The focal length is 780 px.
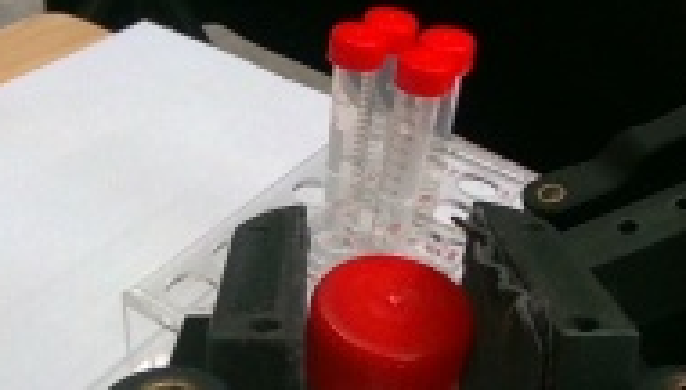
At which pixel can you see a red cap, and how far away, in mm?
[388,337], 88 mm

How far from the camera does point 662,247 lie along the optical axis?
0.13 meters

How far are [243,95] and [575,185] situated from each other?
37.6cm

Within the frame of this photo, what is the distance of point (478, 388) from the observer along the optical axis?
90 millimetres

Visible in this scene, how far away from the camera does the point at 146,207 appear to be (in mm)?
398

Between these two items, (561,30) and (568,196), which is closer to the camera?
(568,196)

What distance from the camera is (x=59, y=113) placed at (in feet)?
1.51

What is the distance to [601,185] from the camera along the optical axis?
14.6cm

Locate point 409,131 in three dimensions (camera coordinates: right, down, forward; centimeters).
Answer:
(2.5, -2.3, 29.6)

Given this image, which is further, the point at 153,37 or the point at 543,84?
the point at 543,84

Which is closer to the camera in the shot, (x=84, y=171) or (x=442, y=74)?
(x=442, y=74)

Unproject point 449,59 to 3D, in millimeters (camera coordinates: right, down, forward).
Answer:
(37, -47, 282)

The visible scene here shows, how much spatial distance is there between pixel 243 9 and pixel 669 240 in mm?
1294

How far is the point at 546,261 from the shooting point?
0.08m

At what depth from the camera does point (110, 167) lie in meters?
0.42

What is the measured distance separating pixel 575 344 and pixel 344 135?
239 millimetres

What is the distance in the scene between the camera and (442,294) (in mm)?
93

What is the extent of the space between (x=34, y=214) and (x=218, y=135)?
12.1 cm
